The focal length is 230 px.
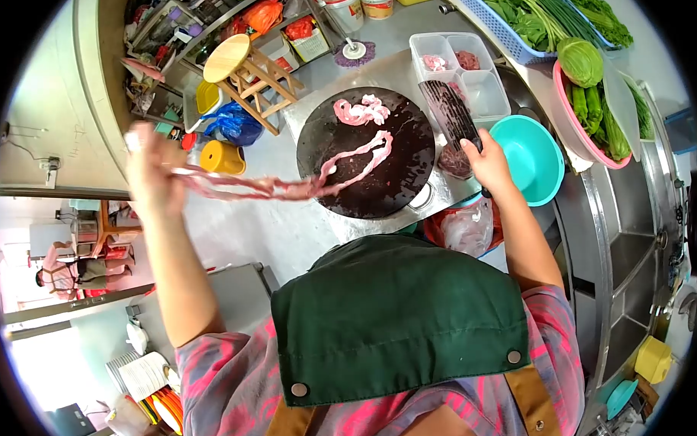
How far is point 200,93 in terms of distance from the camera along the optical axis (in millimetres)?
1457

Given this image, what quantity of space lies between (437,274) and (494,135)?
17.66 inches

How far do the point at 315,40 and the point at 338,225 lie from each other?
3.957ft

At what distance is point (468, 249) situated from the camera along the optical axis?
0.782 meters

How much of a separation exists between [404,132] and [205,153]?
141.9 centimetres

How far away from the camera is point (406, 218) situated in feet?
1.885

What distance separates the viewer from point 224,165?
4.465 feet

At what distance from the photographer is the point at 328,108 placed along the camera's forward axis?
0.573m

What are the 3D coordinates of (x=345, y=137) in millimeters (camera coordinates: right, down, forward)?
(-7, -203, 568)

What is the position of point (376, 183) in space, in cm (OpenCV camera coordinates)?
(6.7, -8.1, 54.9)

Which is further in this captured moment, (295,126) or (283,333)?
(295,126)

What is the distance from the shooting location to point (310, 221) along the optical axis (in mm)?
1439

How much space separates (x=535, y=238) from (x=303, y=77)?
1651 millimetres

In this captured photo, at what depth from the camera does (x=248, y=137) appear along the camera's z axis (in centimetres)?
141.8

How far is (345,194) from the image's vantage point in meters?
0.567

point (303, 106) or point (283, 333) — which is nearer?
point (283, 333)

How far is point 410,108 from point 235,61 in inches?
31.68

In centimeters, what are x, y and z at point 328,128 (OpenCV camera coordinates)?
(-5.1, -23.5, 57.9)

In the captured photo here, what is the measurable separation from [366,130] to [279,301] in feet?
1.510

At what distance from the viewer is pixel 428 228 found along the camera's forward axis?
0.859 m
